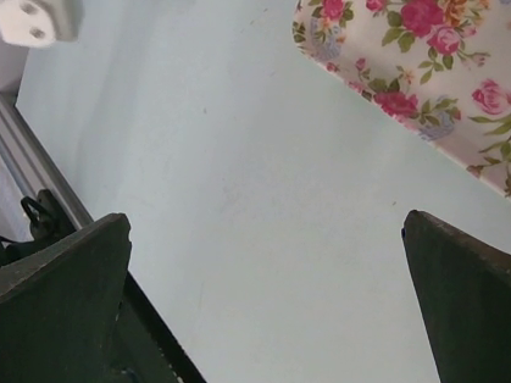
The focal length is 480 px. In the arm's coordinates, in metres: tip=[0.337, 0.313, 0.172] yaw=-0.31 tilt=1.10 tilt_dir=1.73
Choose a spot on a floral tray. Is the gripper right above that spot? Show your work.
Floral tray: pixel (466, 1)
Spot straight below the gripper: (452, 202)
Gap right in the picture ~ 0.013 m
Gap up in the picture ~ 0.108 m
Picture right, in the arm's axes = (cos(yaw), sin(yaw)) = (cos(-0.31), sin(-0.31)) = (0.952, -0.305)
Picture up, in the arm's axes = (-sin(yaw), cos(yaw)) = (0.305, 0.952)
Move = gap right * picture right + gap up * picture up = 0.013 * (0.952, -0.305) + 0.108 * (0.305, 0.952) = (0.045, 0.099) m
New position = tip + move = (0.337, 0.313) + (0.045, 0.099) = (0.382, 0.412) m
Distance to move = sqrt(0.045**2 + 0.099**2) = 0.109 m
Lined up (within 0.02 m)? 0.109 >= 0.02, so no
